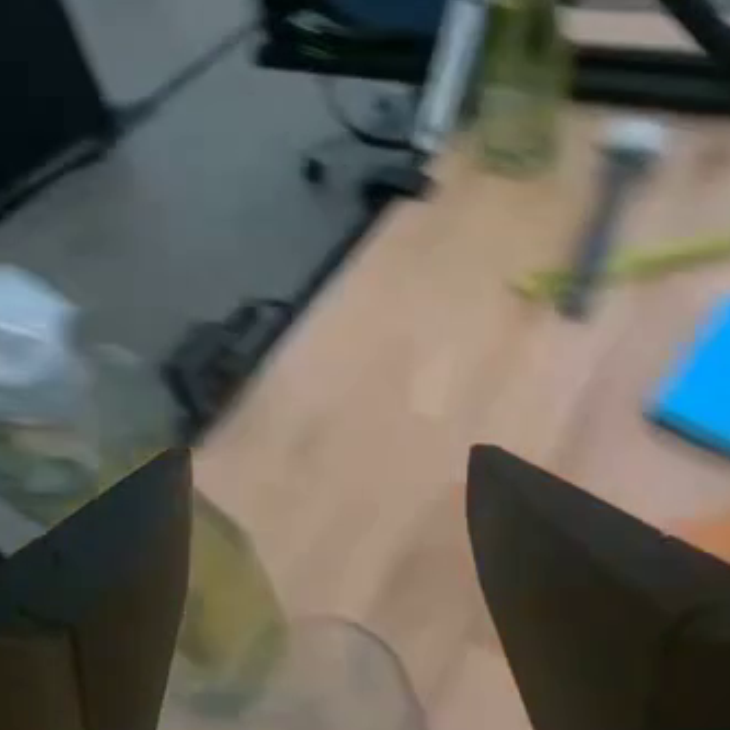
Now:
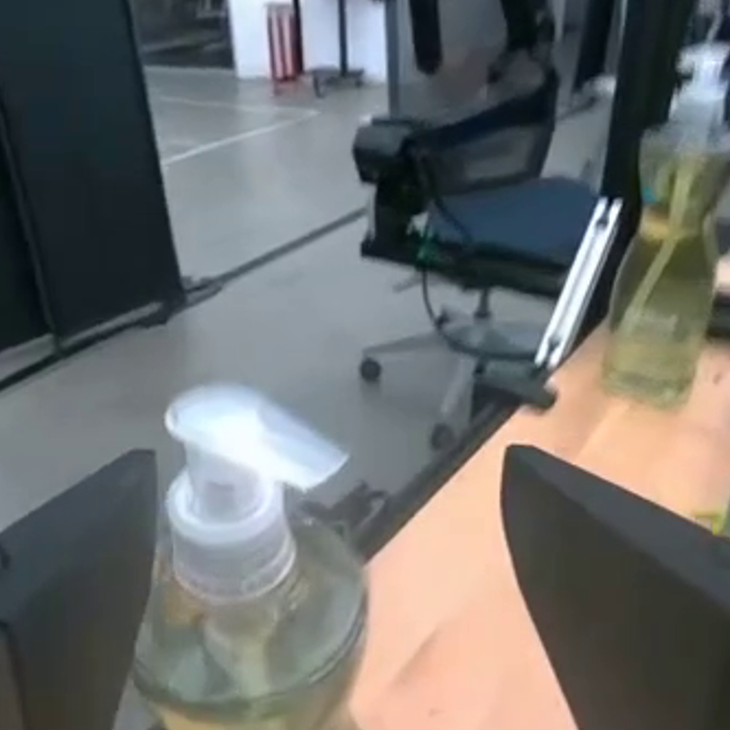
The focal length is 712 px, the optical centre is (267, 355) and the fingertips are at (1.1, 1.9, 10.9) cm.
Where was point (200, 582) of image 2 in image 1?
[20, 414]
